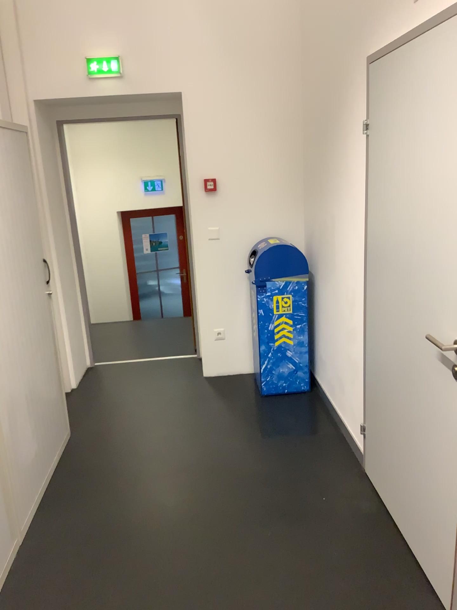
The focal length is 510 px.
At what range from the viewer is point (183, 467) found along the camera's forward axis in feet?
9.30

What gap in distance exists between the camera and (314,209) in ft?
11.4

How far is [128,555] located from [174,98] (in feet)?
9.35

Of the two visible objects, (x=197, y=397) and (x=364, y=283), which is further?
(x=197, y=397)

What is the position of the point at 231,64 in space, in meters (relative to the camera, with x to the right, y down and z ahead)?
(0.02, -1.60, 3.49)

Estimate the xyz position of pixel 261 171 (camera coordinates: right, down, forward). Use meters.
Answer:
(0.25, -0.91, 3.68)

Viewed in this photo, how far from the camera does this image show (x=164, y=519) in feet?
7.92

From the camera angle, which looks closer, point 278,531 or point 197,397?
point 278,531

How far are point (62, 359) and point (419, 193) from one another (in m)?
2.40

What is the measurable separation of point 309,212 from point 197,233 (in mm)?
824

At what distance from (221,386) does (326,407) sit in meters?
0.84

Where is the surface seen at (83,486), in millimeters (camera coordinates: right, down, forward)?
(-764, 994, 2705)

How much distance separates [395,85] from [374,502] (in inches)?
72.5

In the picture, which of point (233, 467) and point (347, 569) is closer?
point (347, 569)

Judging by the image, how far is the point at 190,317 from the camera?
4.02 meters

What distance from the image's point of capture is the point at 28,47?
338 cm

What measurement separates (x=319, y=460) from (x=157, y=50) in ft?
9.21

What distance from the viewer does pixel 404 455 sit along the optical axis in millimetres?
2100

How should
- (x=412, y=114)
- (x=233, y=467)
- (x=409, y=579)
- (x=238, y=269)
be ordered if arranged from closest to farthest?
(x=412, y=114), (x=409, y=579), (x=233, y=467), (x=238, y=269)

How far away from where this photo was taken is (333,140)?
2855mm

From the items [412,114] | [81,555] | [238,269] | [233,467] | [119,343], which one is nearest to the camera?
[412,114]

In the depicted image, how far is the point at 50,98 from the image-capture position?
3.48 metres

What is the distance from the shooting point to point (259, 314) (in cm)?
350
